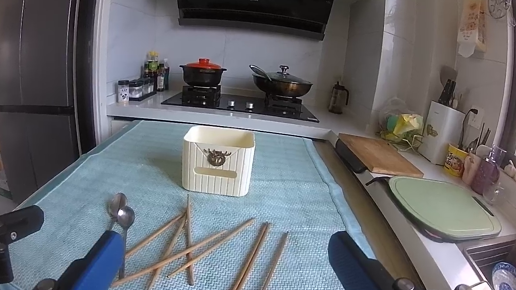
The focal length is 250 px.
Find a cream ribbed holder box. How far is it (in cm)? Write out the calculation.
Pixel: (216, 155)
Opposite edges: (182, 156), (252, 164)
Size in pixels = √((252 − 182)² + (164 − 156)²) = 70 px
Physical size ≈ 15.8 cm
Distance from the camera = focal length × physical size ÷ size in pixels = 250 × 15.8 ÷ 70 = 56.4 cm
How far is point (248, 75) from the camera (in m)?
1.528
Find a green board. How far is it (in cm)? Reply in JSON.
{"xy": [429, 208], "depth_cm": 43.3}
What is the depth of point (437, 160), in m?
0.759
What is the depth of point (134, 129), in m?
0.972
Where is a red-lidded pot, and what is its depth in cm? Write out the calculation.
Pixel: (200, 73)
Opposite edges: (183, 72), (222, 72)
Size in pixels = 222 − 183 = 39 px
Physical size ≈ 20.8 cm
Distance from the camera = focal length × physical size ÷ size in pixels = 250 × 20.8 ÷ 39 = 133.3 cm
